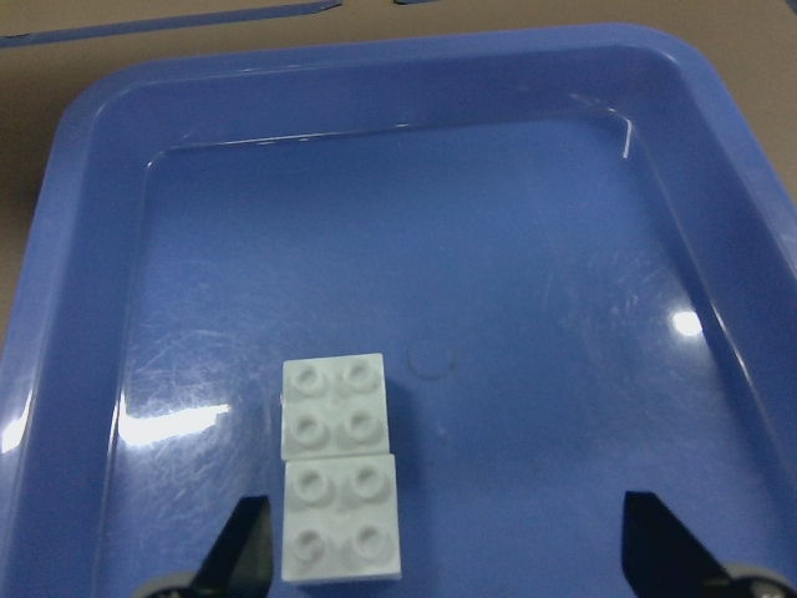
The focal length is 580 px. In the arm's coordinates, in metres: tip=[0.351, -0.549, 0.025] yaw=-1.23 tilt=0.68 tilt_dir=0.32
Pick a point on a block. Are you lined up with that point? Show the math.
Block: pixel (341, 511)
Spot straight below the gripper: (439, 524)
Gap right in the picture: about -0.029 m
Gap up in the picture: about 0.000 m
Picture right, in the arm's axes = (cos(yaw), sin(yaw)) = (cos(-1.23), sin(-1.23)) = (0.334, -0.942)
Picture up, in the arm's axes = (-sin(yaw), cos(yaw)) = (0.942, 0.334)
Move = gap right * picture right + gap up * picture up = -0.029 * (0.334, -0.942) + 0.000 * (0.942, 0.334) = (-0.010, 0.027) m
New position = tip + move = (0.351, -0.549) + (-0.010, 0.027) = (0.341, -0.522) m
Length of the move = sqrt((-0.010)^2 + 0.027^2) = 0.029 m
Lined up (within 0.02 m)? 0.029 >= 0.02, so no
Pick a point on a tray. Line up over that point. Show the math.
Tray: pixel (543, 217)
Spot straight below the gripper: (439, 524)
Gap right in the picture: about 0.048 m
Gap up in the picture: about 0.117 m
Picture right, in the arm's axes = (cos(yaw), sin(yaw)) = (cos(-1.23), sin(-1.23)) = (0.334, -0.942)
Picture up, in the arm's axes = (-sin(yaw), cos(yaw)) = (0.942, 0.334)
Move = gap right * picture right + gap up * picture up = 0.048 * (0.334, -0.942) + 0.117 * (0.942, 0.334) = (0.126, -0.006) m
New position = tip + move = (0.351, -0.549) + (0.126, -0.006) = (0.477, -0.555) m
Length of the move = sqrt(0.126^2 + (-0.006)^2) = 0.126 m
Lined up already (within 0.02 m)? 0.126 >= 0.02, so no
